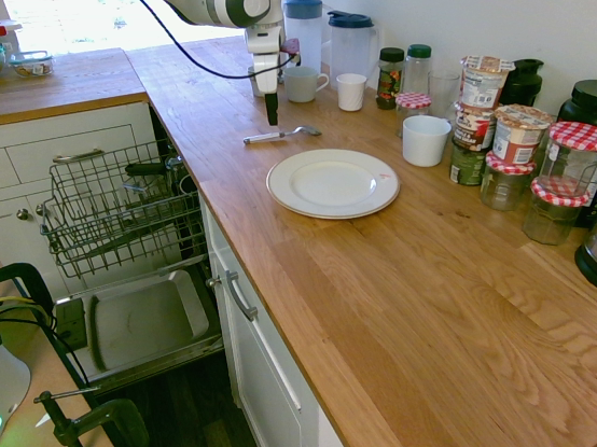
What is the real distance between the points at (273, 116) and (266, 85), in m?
0.105
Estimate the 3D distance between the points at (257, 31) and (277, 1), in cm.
7.0
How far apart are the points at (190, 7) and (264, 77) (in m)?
0.184
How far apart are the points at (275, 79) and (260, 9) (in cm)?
13.2
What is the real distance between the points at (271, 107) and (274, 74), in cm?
9.9
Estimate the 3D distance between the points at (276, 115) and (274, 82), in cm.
10.7
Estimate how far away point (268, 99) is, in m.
0.902
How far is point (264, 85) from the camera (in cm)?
84.1
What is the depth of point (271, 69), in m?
0.826
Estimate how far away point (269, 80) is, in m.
0.836
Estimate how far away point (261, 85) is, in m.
0.841
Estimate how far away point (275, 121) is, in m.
0.943
